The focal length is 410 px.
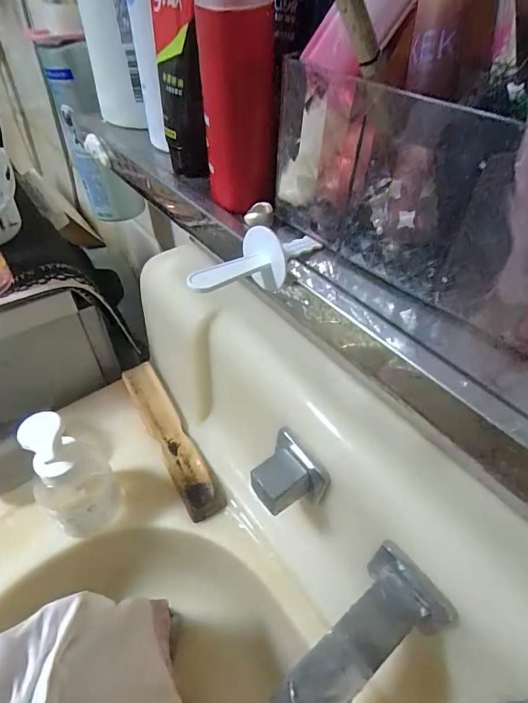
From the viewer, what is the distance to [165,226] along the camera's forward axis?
1.951 ft

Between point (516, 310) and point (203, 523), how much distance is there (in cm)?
38.1

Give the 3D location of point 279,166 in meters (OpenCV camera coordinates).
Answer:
(0.007, -0.090, 0.200)

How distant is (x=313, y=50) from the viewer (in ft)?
0.52

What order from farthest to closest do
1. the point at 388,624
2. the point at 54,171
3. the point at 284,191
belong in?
the point at 54,171, the point at 388,624, the point at 284,191

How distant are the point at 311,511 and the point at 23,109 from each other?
3.533 ft

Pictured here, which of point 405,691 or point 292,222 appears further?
point 405,691

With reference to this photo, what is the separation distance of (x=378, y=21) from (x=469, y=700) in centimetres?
42.4

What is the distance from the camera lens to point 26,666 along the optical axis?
0.26 metres

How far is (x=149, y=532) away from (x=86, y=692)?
17.8 centimetres

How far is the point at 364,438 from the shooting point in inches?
13.86

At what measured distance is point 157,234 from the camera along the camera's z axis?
1.989 feet

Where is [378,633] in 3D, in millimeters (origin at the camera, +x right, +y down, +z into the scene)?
(73, 180, 262)

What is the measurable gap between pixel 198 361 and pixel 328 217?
319 millimetres

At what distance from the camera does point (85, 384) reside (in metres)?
0.50

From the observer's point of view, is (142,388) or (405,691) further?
(142,388)

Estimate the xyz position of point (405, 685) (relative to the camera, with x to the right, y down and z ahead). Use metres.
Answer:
(0.112, 0.264, 0.325)

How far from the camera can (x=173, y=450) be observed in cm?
47.6

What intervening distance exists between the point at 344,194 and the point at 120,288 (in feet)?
2.19

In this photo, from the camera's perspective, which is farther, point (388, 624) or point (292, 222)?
point (388, 624)

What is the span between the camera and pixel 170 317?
0.49 meters

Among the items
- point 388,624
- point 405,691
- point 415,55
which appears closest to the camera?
point 415,55

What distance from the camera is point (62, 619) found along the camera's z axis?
278 millimetres
